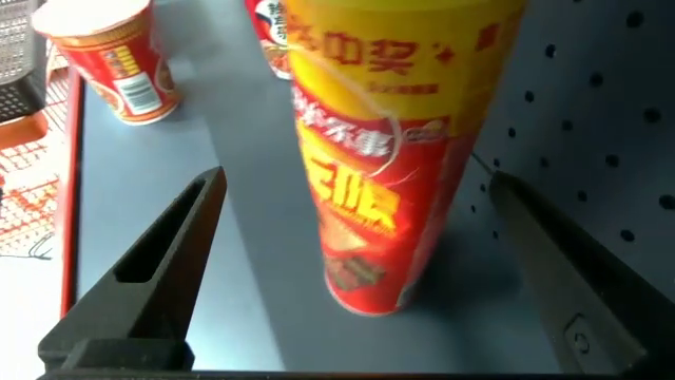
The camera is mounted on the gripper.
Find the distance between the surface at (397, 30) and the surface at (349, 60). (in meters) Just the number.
0.014
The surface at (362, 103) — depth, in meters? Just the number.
0.092
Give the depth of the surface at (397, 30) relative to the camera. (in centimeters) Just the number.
7.2
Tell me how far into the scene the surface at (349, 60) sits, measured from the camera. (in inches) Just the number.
3.2
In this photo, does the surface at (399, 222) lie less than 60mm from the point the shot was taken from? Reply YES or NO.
NO
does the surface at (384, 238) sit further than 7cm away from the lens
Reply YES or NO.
YES
